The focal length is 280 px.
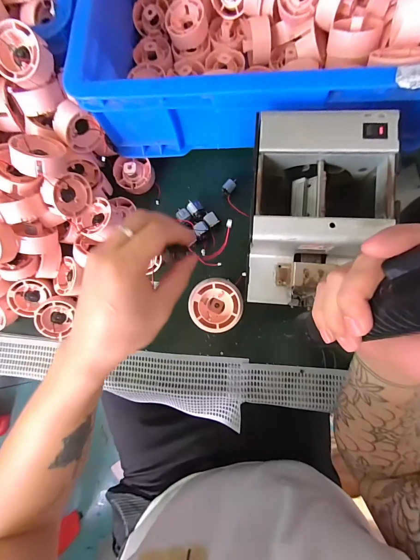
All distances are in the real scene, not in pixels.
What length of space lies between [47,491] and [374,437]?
321mm

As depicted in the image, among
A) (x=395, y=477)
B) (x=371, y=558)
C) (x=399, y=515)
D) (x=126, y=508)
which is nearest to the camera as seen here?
(x=371, y=558)

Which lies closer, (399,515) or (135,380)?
(399,515)

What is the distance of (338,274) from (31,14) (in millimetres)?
433

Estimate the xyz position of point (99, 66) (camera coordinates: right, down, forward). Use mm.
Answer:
(-127, -246, 324)

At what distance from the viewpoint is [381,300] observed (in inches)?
6.35

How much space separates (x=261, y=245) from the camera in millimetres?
318

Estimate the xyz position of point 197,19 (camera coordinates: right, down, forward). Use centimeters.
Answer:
(-1.7, -34.6, 37.5)

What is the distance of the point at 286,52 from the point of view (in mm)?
373

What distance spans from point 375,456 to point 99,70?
0.520 metres

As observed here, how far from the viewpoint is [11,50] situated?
0.971 ft

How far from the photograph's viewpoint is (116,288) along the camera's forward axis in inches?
7.66

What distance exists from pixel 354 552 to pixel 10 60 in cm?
55.2

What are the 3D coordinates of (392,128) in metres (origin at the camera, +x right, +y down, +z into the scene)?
(0.161, -0.133, 0.248)

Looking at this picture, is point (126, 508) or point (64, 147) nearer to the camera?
point (64, 147)

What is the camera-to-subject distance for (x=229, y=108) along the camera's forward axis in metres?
0.306

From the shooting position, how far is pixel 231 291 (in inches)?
12.37

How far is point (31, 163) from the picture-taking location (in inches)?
11.98

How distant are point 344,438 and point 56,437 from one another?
0.298m

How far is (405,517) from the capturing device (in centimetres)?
26.2

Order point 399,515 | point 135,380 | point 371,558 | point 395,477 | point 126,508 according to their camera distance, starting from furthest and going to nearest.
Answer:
point 126,508 > point 135,380 > point 395,477 > point 399,515 > point 371,558

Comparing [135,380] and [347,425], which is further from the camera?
[135,380]

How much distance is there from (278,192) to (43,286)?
34.2 centimetres
